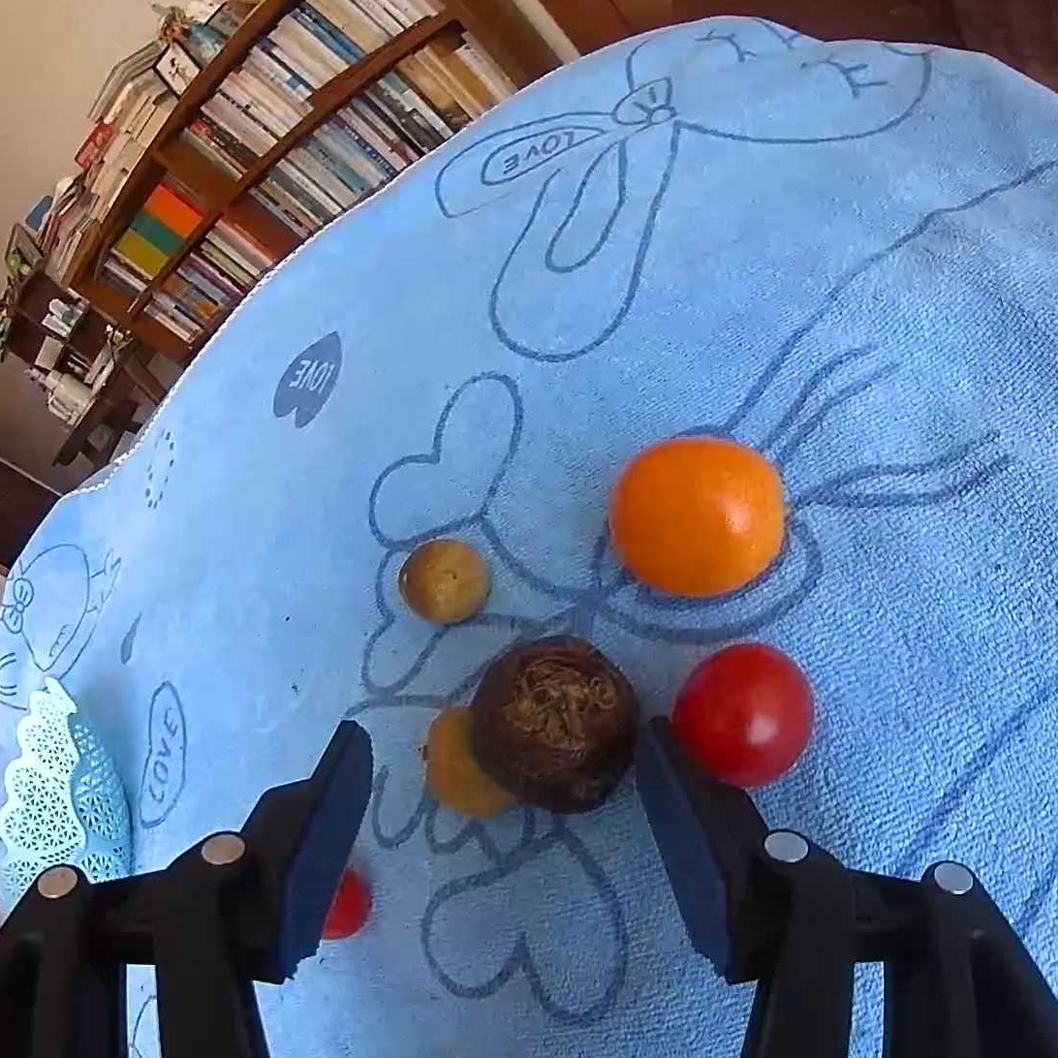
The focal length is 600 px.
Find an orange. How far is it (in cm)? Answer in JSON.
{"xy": [694, 506], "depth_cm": 12.2}
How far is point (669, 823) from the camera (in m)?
0.091
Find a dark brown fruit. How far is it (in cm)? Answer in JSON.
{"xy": [554, 716], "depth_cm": 12.1}
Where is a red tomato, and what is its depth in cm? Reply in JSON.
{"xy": [742, 716], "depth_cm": 10.4}
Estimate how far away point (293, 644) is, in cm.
23.4
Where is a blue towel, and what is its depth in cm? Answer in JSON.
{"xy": [618, 222], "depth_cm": 21.5}
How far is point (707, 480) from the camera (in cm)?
12.1
